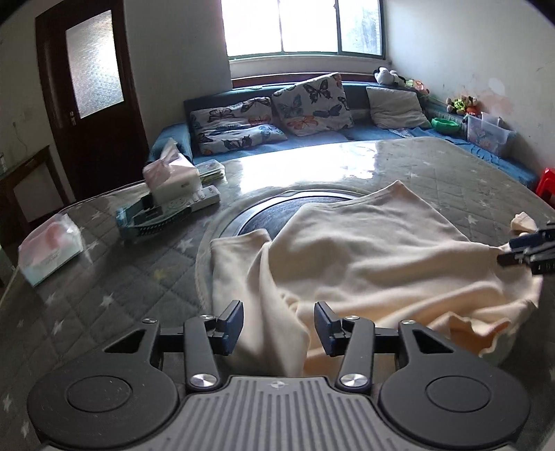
(1) The point at 350,44 is how far from the camera? [cm]
Solution: ~234 cm
(2) The point at 465,68 is how far from the camera? [cm]
Solution: ~151 cm
(3) The point at 147,396 is how far from the camera? [cm]
Solution: ~5 cm
(4) The point at 192,176 is how far from the camera? [cm]
Solution: ~42 cm
(5) The point at 102,147 is how far from the camera? [cm]
Solution: ~179 cm
